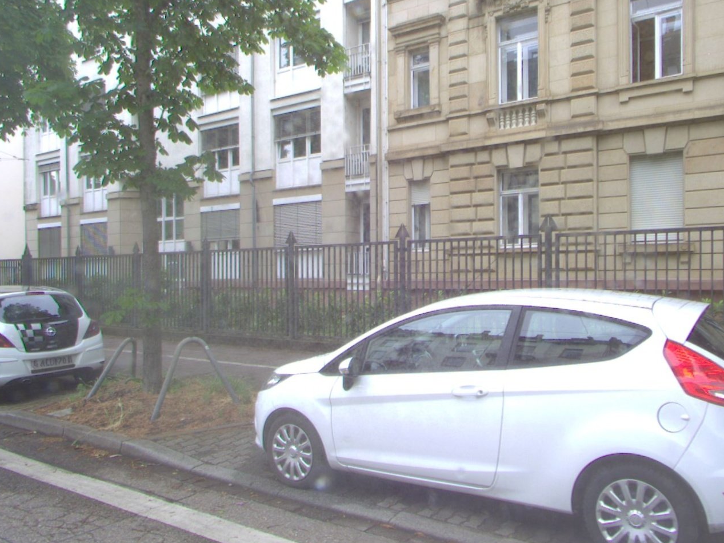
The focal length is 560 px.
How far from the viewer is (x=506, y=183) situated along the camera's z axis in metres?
15.0

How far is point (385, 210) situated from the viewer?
1691 centimetres

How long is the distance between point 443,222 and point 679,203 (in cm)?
600

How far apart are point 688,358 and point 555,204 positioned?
11.3 metres

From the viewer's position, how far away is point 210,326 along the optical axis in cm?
1250

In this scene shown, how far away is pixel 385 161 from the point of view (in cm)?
1690

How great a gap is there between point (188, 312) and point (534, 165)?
358 inches

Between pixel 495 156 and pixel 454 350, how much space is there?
35.0ft

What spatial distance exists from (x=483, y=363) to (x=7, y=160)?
3878cm

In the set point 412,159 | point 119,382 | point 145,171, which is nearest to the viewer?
point 145,171

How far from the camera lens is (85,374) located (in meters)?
8.95

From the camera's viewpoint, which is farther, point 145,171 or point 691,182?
point 691,182

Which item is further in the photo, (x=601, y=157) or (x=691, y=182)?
(x=601, y=157)

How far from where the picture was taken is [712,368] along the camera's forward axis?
2843 millimetres

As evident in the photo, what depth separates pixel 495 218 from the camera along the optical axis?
1463cm

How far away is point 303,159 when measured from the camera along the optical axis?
1901cm

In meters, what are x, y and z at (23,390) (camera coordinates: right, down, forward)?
(-4.79, 1.63, 8.39)

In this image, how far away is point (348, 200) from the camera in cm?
1777

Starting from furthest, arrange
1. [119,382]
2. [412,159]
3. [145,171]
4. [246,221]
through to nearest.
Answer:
1. [246,221]
2. [412,159]
3. [119,382]
4. [145,171]

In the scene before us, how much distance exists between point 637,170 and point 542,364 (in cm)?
1063

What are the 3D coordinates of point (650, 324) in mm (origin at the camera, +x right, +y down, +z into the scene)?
(1644, 288, 3069)

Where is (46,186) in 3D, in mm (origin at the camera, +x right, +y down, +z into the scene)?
(-15454, -3991, 28973)
